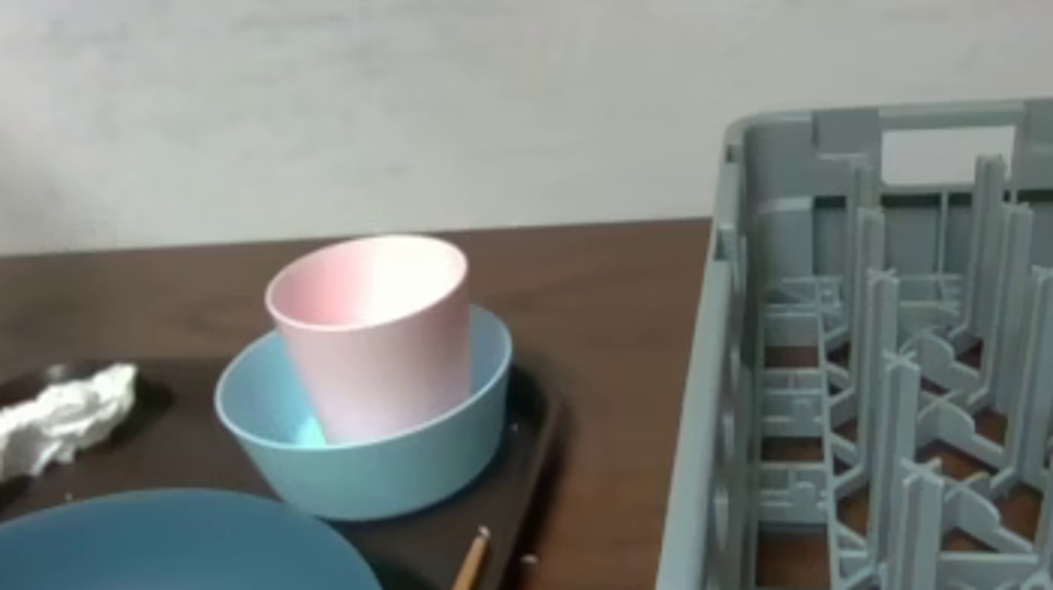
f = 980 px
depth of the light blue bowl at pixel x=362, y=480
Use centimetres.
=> Its depth is about 36.0 centimetres.
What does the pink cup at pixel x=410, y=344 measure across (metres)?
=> roughly 0.068 metres
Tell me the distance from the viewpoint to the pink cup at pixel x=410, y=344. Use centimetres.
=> Roughly 34.8 centimetres from the viewpoint.
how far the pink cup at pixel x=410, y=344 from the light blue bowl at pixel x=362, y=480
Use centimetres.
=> Roughly 5.5 centimetres in a straight line.
